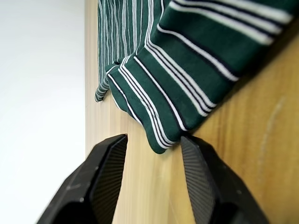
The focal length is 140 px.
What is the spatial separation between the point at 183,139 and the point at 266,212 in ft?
0.176

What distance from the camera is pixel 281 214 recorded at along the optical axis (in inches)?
2.37

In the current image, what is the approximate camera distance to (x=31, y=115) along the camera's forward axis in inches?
21.22

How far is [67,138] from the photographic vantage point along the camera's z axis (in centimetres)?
62.5

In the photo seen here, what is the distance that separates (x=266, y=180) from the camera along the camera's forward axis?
0.065 metres

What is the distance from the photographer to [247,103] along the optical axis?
0.230ft

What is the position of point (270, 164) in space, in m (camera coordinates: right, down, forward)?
(0.053, 0.020, 0.063)

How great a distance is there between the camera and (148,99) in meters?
0.125

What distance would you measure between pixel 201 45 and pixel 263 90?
1.58 inches

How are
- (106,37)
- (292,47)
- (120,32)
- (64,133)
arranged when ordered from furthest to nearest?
1. (64,133)
2. (106,37)
3. (120,32)
4. (292,47)

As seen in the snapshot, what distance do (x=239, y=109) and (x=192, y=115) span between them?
2.7 centimetres

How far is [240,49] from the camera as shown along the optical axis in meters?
0.065

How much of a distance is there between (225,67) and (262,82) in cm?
1.8

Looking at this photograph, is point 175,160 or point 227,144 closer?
point 227,144

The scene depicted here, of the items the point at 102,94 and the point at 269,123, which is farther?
the point at 102,94

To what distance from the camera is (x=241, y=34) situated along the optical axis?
6.4 centimetres

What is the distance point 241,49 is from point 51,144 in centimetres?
70.2

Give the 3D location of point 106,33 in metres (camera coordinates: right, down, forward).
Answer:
(-0.089, -0.172, 0.278)

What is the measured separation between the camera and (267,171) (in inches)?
2.53

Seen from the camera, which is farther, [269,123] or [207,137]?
[207,137]

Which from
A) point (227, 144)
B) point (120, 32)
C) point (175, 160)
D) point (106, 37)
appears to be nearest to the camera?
point (227, 144)

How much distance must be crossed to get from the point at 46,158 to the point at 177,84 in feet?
2.194

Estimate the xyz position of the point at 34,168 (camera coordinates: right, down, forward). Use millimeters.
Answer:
(-450, 183, 540)
